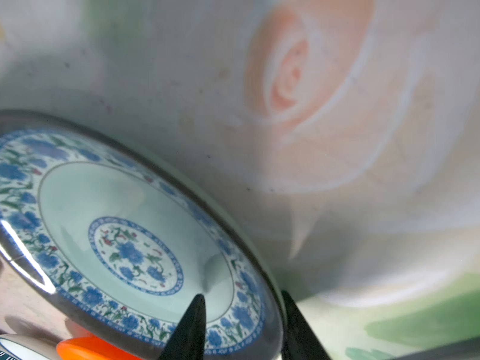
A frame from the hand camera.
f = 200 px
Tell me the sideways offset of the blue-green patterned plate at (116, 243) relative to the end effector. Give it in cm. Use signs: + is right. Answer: -5.9
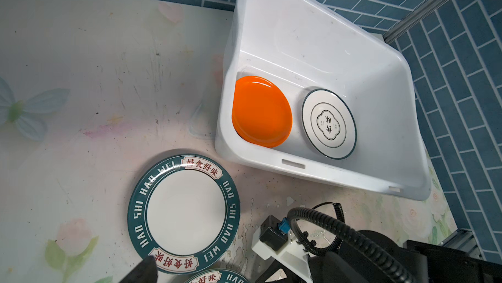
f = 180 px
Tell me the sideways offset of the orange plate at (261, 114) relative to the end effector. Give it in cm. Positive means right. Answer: +5.3
